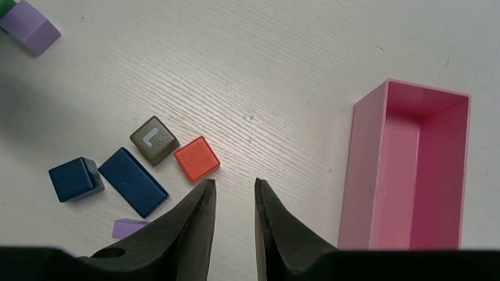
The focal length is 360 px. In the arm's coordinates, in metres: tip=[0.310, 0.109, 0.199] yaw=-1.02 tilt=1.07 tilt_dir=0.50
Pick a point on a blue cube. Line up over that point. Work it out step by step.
Blue cube: pixel (76, 180)
Where the gripper would land: (223, 202)
Error right in the image ~ -0.122 m
Error up in the image ~ 0.017 m
Image right, in the arm's axes = (cos(yaw), sin(yaw)) = (cos(-1.02), sin(-1.02)) = (0.523, -0.852)
Image up, in the arm's axes = (-sin(yaw), cos(yaw)) = (0.852, 0.523)
Move = error right * image right + error up * image up = -0.122 * (0.523, -0.852) + 0.017 * (0.852, 0.523) = (-0.049, 0.113) m
Target = tip + move = (0.310, 0.109) + (-0.049, 0.113) = (0.261, 0.222) m
Distance to move = sqrt((-0.049)**2 + 0.113**2) = 0.123 m
Lined up already (within 0.02 m)? 0.123 >= 0.02, so no
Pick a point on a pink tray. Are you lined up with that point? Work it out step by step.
Pink tray: pixel (403, 195)
Where the gripper would land: (223, 202)
Error right in the image ~ 0.174 m
Error up in the image ~ 0.008 m
Image right, in the arm's axes = (cos(yaw), sin(yaw)) = (cos(-1.02), sin(-1.02)) = (0.523, -0.852)
Image up, in the arm's axes = (-sin(yaw), cos(yaw)) = (0.852, 0.523)
Move = error right * image right + error up * image up = 0.174 * (0.523, -0.852) + 0.008 * (0.852, 0.523) = (0.098, -0.144) m
Target = tip + move = (0.310, 0.109) + (0.098, -0.144) = (0.408, -0.035) m
Distance to move = sqrt(0.098**2 + (-0.144)**2) = 0.174 m
Lined up (within 0.02 m)? 0.174 >= 0.02, so no
